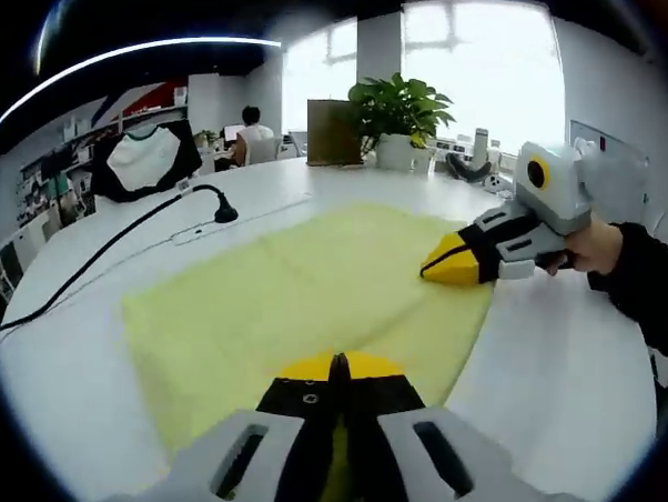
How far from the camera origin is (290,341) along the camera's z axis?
13.1cm

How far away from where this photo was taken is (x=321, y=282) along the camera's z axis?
0.183 metres

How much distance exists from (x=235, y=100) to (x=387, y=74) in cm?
364.9

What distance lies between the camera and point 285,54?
2.991m

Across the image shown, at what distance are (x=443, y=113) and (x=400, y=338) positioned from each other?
80.9cm

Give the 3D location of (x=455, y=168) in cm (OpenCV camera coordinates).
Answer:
(43.1, -29.5, 71.2)

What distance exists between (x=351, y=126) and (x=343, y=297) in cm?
77.5

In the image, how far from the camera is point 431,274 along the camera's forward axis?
0.180 meters

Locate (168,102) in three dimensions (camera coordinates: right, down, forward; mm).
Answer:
(-3287, -2869, 2975)

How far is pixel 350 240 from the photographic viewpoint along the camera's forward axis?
24.9 centimetres

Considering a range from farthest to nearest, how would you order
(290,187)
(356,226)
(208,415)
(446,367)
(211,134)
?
(211,134)
(290,187)
(356,226)
(446,367)
(208,415)

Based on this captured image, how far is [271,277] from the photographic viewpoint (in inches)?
7.48

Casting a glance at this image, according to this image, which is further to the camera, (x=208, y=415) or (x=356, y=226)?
(x=356, y=226)

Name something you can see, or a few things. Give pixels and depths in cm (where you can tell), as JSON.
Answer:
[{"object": "yellow garment", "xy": [301, 291], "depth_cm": 17.4}, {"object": "white counter", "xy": [556, 363]}, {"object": "potted plant", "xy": [401, 113], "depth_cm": 66.9}, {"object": "black gooseneck cable", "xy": [109, 243]}]

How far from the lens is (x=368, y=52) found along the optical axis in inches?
80.56

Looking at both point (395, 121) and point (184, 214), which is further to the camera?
point (395, 121)

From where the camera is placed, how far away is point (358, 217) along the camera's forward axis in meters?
0.315

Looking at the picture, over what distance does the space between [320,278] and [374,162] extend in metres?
0.841
